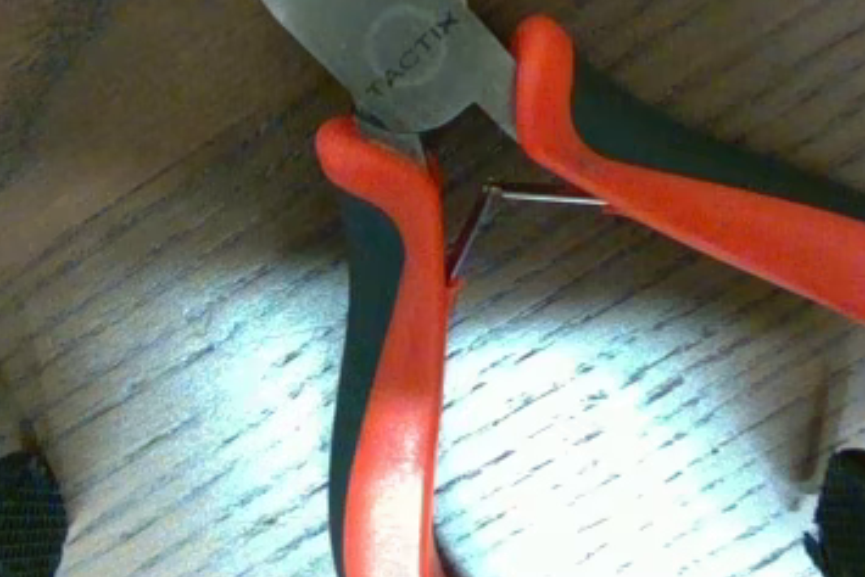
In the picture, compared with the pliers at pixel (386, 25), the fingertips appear lower.
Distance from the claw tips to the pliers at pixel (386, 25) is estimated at 5.9 cm.
